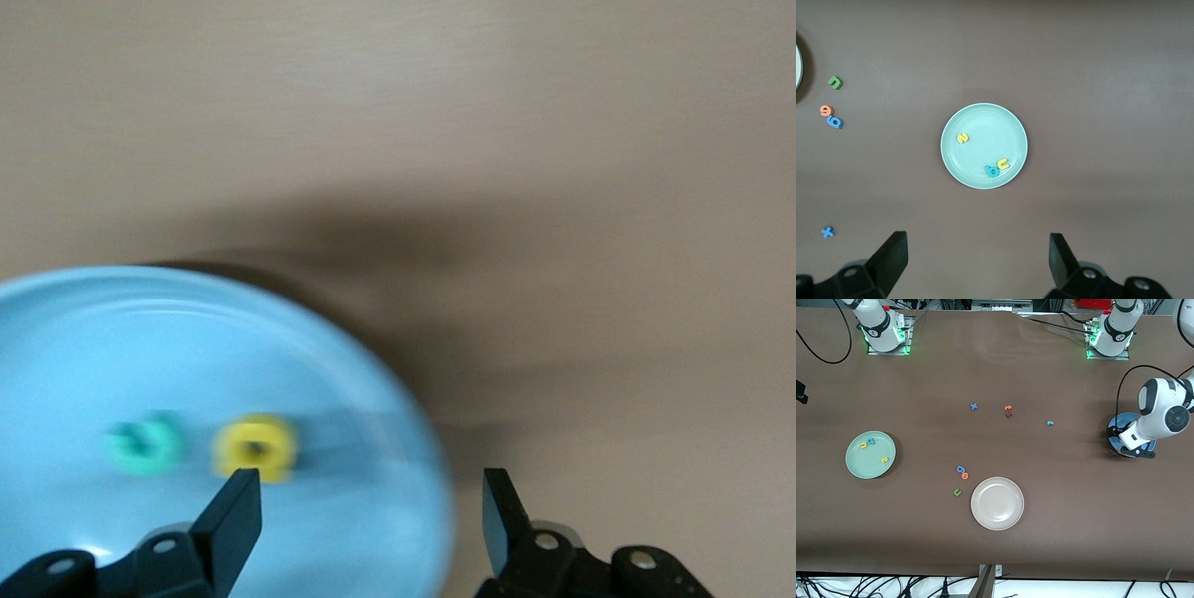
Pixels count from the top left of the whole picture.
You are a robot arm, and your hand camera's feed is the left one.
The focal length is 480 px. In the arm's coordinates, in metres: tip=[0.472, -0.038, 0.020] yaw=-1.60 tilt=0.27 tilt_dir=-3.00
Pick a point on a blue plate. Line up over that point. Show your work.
Blue plate: at (75, 338)
Spot straight below the gripper: (372, 451)
Gap right in the picture ~ -0.101 m
Gap up in the picture ~ 0.048 m
Picture right, in the arm's axes = (cos(yaw), sin(yaw)) = (cos(-1.60), sin(-1.60)) = (-0.029, -1.000)
Picture up, in the arm's axes = (-sin(yaw), cos(yaw)) = (1.000, -0.029)
Move = gap right * picture right + gap up * picture up = -0.101 * (-0.029, -1.000) + 0.048 * (1.000, -0.029) = (0.051, 0.100) m
Goal = tip + move = (0.472, -0.038) + (0.051, 0.100) = (0.523, 0.062) m
Distance to move = sqrt(0.051**2 + 0.100**2) = 0.112 m
Lined up to begin with (within 0.02 m)? 0.112 >= 0.02, so no
